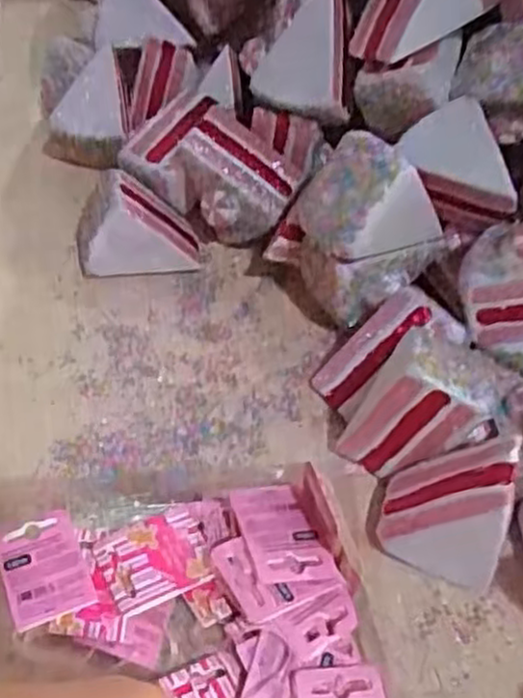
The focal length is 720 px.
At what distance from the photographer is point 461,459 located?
39.9cm

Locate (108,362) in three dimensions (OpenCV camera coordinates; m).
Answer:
(-0.105, 0.010, 0.480)

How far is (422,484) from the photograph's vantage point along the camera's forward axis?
0.411 m

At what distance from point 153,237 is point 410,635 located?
0.996ft

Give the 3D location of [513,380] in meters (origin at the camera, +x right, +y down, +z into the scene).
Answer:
(0.143, 0.020, 0.458)

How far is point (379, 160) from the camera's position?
1.482 ft

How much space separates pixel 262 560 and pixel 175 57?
398 mm

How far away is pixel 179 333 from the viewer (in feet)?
1.648

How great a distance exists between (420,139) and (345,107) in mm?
56

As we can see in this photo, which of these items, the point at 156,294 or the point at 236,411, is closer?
the point at 236,411

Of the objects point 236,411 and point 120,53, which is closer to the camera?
point 236,411

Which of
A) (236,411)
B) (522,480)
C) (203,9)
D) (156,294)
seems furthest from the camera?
(203,9)

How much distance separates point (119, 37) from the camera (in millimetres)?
627

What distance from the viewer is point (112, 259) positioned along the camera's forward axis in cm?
51.8

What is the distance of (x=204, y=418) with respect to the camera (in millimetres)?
461

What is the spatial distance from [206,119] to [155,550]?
0.316 m

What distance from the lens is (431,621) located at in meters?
0.406

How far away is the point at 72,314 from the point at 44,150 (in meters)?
0.203

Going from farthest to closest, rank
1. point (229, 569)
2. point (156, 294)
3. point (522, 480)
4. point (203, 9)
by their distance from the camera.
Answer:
point (203, 9), point (156, 294), point (522, 480), point (229, 569)

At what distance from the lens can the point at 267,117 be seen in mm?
531

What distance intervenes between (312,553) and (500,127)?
0.311 metres

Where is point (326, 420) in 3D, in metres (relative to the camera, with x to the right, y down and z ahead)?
(0.039, 0.047, 0.479)

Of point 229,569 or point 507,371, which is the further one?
point 507,371
